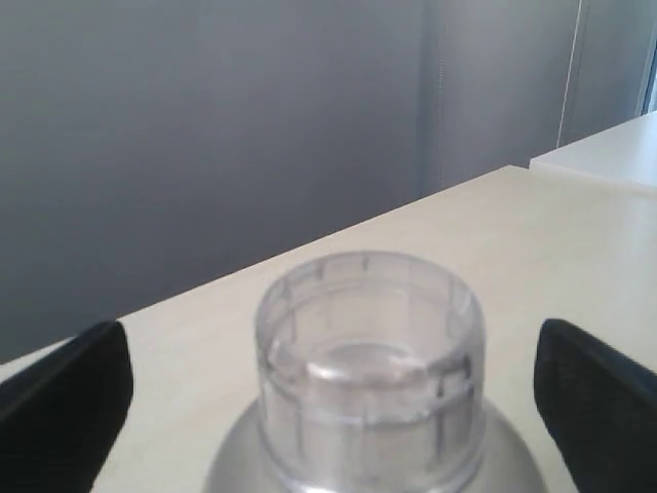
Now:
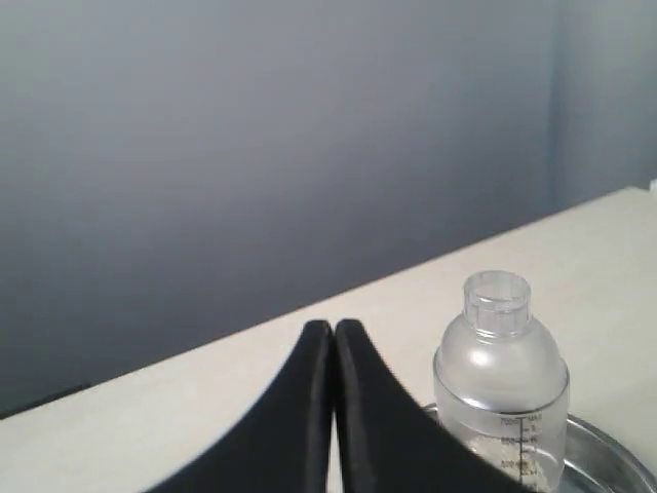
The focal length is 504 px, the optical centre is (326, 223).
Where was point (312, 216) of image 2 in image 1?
[123, 195]
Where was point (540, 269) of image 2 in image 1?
[426, 258]
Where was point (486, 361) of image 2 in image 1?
out of view
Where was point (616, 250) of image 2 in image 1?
[512, 231]
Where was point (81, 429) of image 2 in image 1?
out of view
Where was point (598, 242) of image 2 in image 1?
[490, 223]
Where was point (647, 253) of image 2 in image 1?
[547, 234]
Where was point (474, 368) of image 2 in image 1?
out of view
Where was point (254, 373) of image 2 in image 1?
out of view
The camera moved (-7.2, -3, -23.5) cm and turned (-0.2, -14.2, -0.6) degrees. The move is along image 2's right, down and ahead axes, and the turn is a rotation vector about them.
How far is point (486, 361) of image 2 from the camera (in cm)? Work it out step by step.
In image 1: out of view, so can't triangulate
Depth: about 31.5 cm
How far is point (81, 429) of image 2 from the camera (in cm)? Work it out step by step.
In image 1: out of view, so can't triangulate
Depth: about 56.7 cm
